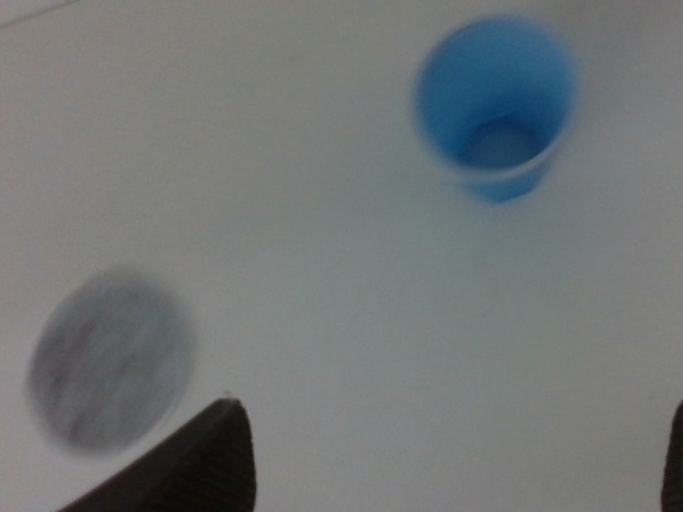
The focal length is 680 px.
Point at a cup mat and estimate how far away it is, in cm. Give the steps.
Position in the image: (107, 359)
Endpoints: (45, 428), (173, 300)
Span in the image = sqrt((173 - 45)**2 + (428 - 300)**2) = 181 px
True span ~ 9.9 cm
Depth = focal length * true span / span in the image = 680 * 9.9 / 181 = 37.2 cm
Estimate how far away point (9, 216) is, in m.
0.411
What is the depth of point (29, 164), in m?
0.416
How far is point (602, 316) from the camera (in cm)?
33.1
